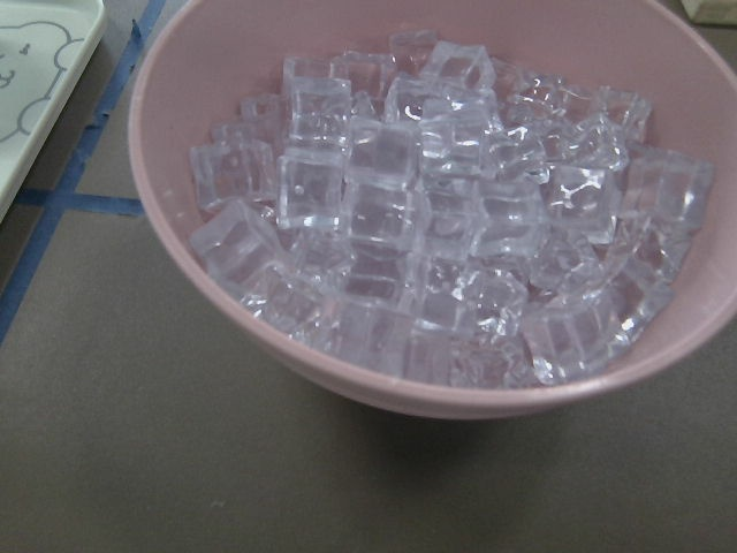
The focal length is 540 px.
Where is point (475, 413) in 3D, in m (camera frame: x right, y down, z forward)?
(0.027, 0.034, 0.137)

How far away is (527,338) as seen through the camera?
0.557 ft

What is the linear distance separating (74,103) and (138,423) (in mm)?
191

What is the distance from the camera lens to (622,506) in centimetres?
20.2

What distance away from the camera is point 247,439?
208 millimetres

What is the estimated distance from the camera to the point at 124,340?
22.7 centimetres

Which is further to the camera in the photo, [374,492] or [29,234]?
[29,234]

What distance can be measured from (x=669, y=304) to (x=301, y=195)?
0.126m

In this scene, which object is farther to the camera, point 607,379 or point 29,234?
point 29,234

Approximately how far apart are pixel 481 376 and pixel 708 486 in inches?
4.54

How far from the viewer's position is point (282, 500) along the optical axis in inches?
7.78

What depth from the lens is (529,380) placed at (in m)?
0.167

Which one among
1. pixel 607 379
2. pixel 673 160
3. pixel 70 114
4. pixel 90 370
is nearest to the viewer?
pixel 607 379

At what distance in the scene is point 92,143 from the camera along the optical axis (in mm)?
281

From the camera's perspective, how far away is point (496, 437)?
0.213 metres

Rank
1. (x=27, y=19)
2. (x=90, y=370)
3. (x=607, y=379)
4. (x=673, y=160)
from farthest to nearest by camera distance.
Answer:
(x=27, y=19)
(x=90, y=370)
(x=673, y=160)
(x=607, y=379)

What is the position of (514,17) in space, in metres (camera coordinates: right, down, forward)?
(0.063, -0.114, 0.233)

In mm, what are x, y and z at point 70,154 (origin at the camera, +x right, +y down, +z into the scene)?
(-154, -65, 277)

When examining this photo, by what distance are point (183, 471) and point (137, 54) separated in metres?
0.246

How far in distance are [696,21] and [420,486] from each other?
36.1 centimetres

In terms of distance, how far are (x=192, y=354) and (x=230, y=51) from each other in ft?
0.404

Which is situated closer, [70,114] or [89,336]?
[89,336]

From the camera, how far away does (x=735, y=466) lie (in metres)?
0.211
